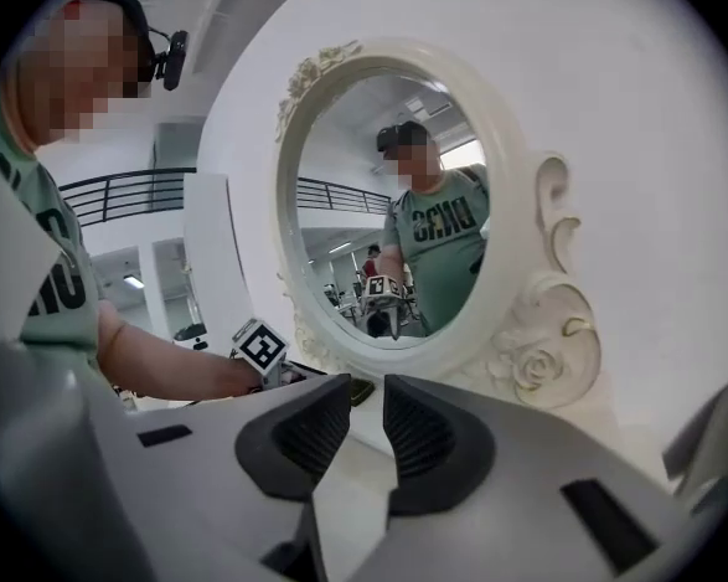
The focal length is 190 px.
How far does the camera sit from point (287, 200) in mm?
458

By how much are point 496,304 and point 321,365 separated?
1.510 ft

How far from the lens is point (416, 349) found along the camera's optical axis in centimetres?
29.8

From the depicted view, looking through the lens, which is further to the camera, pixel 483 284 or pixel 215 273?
pixel 215 273

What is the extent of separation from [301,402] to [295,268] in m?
0.451

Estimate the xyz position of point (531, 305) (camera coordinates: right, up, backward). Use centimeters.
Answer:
(19.1, -1.8, -17.1)

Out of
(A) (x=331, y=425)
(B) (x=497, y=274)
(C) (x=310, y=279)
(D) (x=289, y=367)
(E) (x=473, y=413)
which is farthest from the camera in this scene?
(C) (x=310, y=279)

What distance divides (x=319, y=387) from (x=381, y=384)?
0.333 meters

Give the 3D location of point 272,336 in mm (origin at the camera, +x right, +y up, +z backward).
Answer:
(-146, -74, -278)

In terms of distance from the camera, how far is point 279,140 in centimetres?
37.5

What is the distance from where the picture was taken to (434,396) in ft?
0.260

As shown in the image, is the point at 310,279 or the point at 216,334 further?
the point at 216,334

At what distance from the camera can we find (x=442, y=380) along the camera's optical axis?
275mm

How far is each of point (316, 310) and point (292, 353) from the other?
1.168 ft

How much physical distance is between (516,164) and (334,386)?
0.256 m

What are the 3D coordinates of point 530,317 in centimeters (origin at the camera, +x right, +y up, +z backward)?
(19.4, -3.2, -17.5)

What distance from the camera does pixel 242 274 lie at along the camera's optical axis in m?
0.934

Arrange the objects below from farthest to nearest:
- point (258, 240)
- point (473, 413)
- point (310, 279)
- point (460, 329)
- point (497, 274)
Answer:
point (258, 240), point (310, 279), point (460, 329), point (497, 274), point (473, 413)

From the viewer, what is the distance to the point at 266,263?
0.666m

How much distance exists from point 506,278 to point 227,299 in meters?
1.118

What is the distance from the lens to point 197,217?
0.767m

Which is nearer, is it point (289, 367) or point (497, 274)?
point (497, 274)

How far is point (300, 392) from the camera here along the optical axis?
82mm
